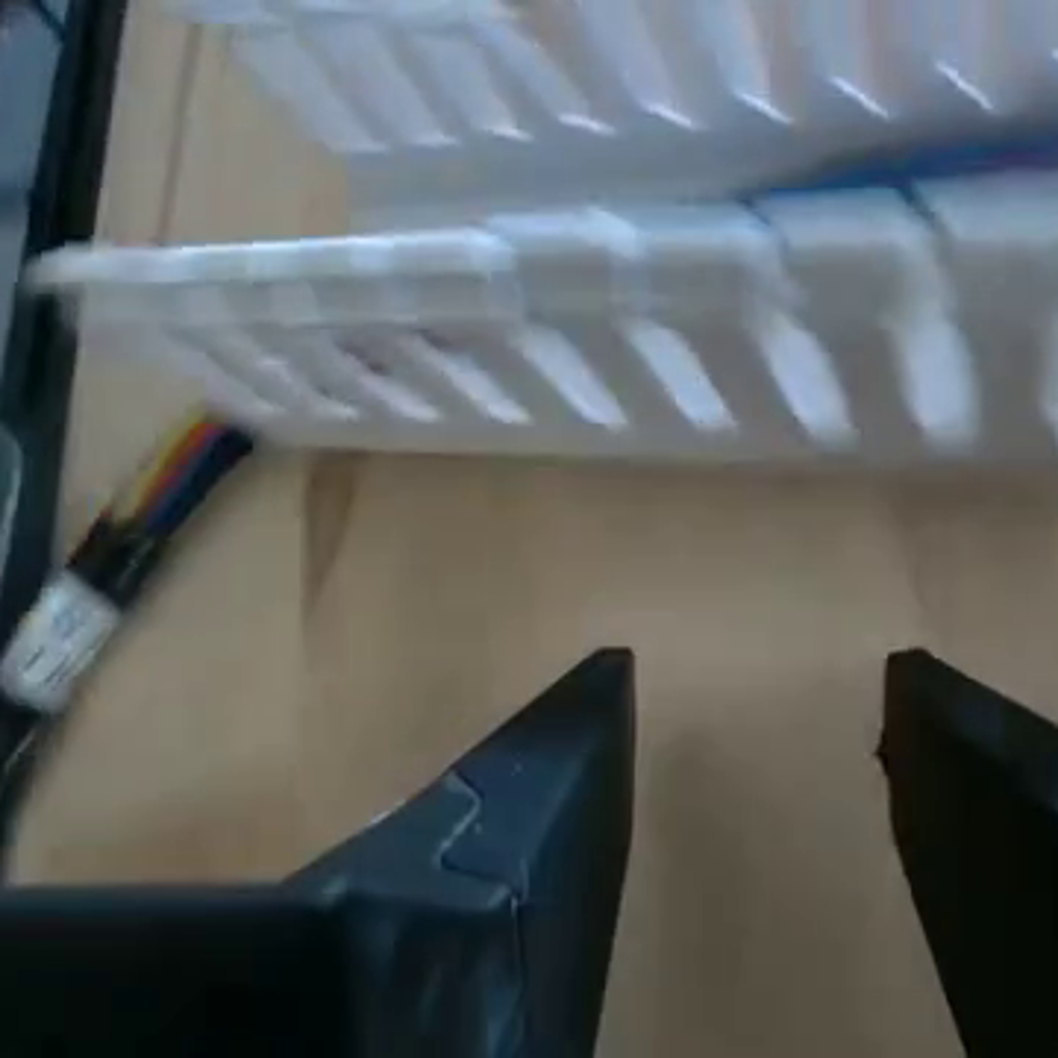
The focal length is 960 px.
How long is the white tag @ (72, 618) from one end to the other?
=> 20 mm
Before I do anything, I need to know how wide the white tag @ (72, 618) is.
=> 12 mm
